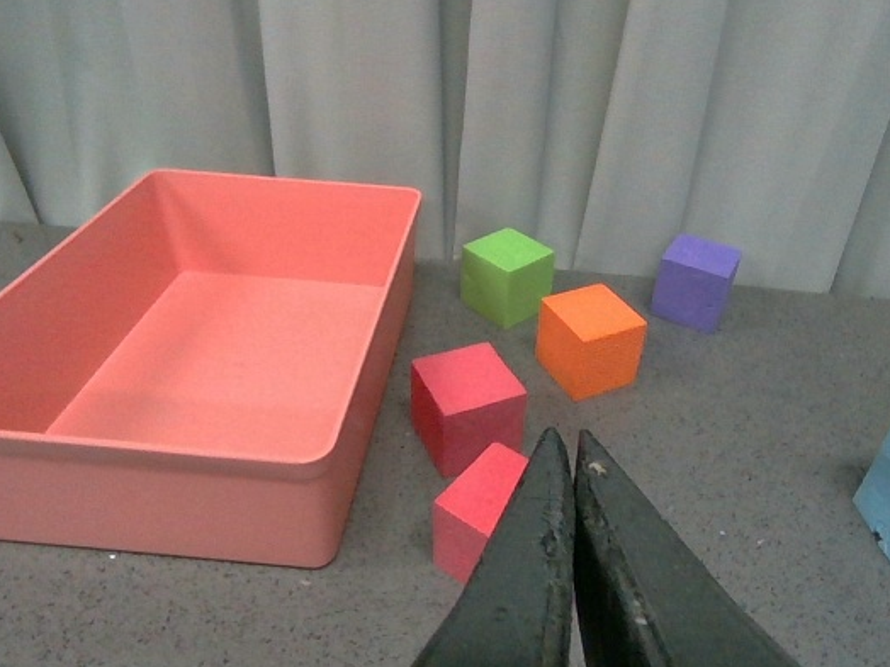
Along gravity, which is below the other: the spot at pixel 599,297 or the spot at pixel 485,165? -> the spot at pixel 599,297
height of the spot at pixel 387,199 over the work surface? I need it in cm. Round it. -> around 9 cm
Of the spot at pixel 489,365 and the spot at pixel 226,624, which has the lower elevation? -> the spot at pixel 226,624
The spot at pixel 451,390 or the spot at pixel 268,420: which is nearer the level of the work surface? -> the spot at pixel 268,420
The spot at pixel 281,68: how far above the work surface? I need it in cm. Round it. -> around 18 cm
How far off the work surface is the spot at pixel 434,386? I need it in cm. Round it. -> around 6 cm
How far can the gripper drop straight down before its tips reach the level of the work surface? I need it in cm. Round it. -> around 27 cm
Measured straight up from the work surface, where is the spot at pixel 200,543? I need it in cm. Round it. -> around 2 cm
